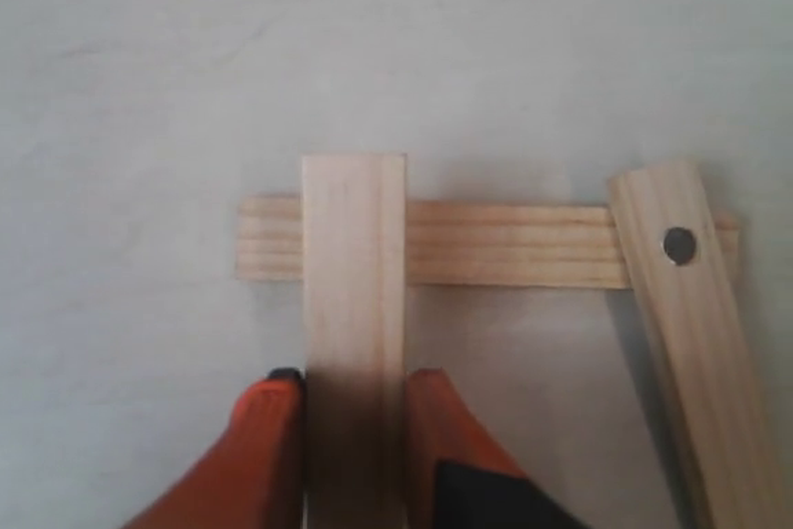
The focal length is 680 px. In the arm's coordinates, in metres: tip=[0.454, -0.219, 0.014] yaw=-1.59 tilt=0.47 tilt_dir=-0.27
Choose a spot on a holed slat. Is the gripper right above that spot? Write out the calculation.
Holed slat: pixel (697, 351)
Spot straight below the gripper: (360, 419)
Gap right in the picture ≈ 0.067 m
Gap up in the picture ≈ 0.010 m
Picture right, in the arm's axes = (cos(yaw), sin(yaw)) = (cos(-1.59), sin(-1.59)) = (-0.019, -1.000)
Picture up, in the arm's axes = (-sin(yaw), cos(yaw)) = (1.000, -0.019)
Move = gap right × picture right + gap up × picture up = 0.067 × (-0.019, -1.000) + 0.010 × (1.000, -0.019) = (0.009, -0.067) m
Target = tip + move = (0.454, -0.219) + (0.009, -0.067) = (0.463, -0.286) m
Distance to move = √(0.009² + (-0.067)²) = 0.068 m
Lined up (within 0.02 m)? 0.068 ≥ 0.02, so no
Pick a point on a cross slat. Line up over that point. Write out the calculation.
Cross slat: pixel (504, 243)
Spot straight below the gripper: (360, 419)
Gap right in the picture ≈ 0.033 m
Gap up in the picture ≈ 0.033 m
Picture right, in the arm's axes = (cos(yaw), sin(yaw)) = (cos(-1.59), sin(-1.59)) = (-0.019, -1.000)
Picture up, in the arm's axes = (-sin(yaw), cos(yaw)) = (1.000, -0.019)
Move = gap right × picture right + gap up × picture up = 0.033 × (-0.019, -1.000) + 0.033 × (1.000, -0.019) = (0.032, -0.034) m
Target = tip + move = (0.454, -0.219) + (0.032, -0.034) = (0.486, -0.253) m
Distance to move = √(0.032² + (-0.034)²) = 0.047 m
Lined up to begin with (within 0.02 m)? 0.047 ≥ 0.02, so no
